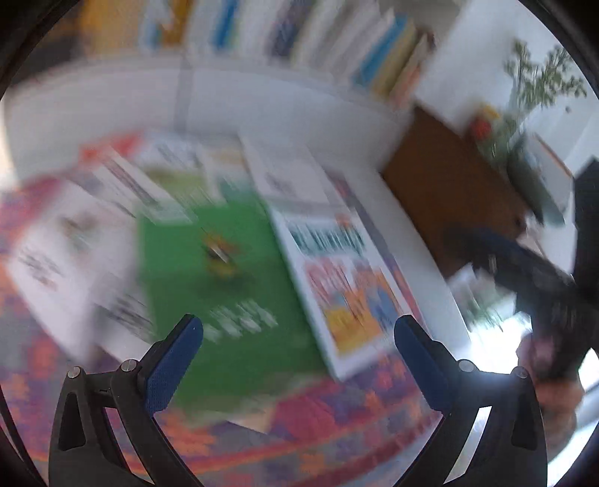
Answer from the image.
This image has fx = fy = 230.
Pixel (x=371, y=409) lies at roughly 8.0 inches from the camera.
In this image, the depth of pixel (x=215, y=281) is roughly 8.5 inches.
The distance between the lens and pixel (x=225, y=315) is 8.0 inches.
By my estimate, pixel (x=171, y=344) is 3.0 inches from the camera.
The distance from the camera to pixel (x=355, y=239) is 13.4 inches.
